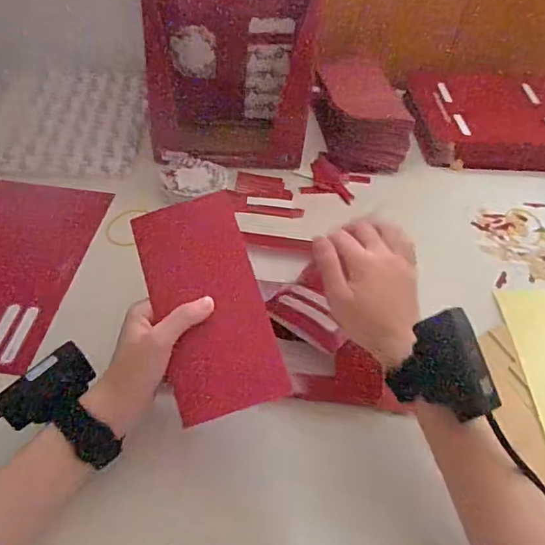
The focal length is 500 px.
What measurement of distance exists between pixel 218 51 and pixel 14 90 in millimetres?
354

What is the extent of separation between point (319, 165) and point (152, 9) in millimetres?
294

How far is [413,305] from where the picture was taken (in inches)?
15.89

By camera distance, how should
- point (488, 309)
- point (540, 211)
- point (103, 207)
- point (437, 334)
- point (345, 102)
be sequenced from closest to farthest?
point (437, 334), point (488, 309), point (103, 207), point (540, 211), point (345, 102)

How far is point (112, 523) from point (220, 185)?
14.99 inches

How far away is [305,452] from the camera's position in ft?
1.298

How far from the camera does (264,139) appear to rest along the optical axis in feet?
2.228

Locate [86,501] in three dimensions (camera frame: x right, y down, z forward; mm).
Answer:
(-139, 169, 375)

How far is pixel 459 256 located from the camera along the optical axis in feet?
1.974

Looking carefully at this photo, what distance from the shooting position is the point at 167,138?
660mm

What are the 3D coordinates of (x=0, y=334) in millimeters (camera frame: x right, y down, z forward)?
(-264, 59, 479)

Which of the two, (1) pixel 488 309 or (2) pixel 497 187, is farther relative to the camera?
(2) pixel 497 187

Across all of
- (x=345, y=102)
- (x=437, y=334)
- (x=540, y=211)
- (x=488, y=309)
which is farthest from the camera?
(x=345, y=102)

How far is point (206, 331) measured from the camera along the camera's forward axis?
0.381 m

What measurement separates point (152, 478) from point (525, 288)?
0.439 meters

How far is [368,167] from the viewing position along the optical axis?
705mm

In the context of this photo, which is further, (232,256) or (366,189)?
(366,189)

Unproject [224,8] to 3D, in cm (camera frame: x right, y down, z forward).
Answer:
(-6.0, -33.2, 61.1)

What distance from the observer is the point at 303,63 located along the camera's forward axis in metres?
0.643

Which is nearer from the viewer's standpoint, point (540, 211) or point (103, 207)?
point (103, 207)

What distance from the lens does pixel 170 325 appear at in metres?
0.379

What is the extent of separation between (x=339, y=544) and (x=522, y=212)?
483 mm

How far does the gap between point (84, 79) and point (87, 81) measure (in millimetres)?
10
